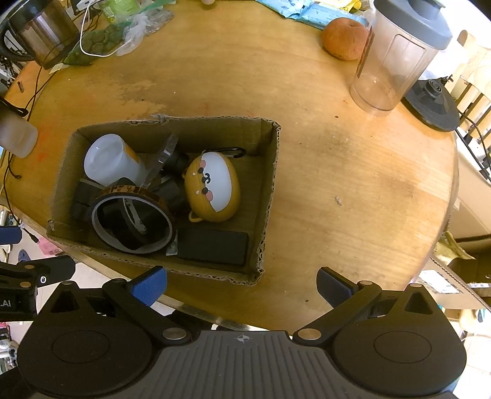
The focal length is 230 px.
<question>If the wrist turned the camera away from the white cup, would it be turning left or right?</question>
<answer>right</answer>
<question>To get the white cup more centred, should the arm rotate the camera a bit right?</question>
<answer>no</answer>
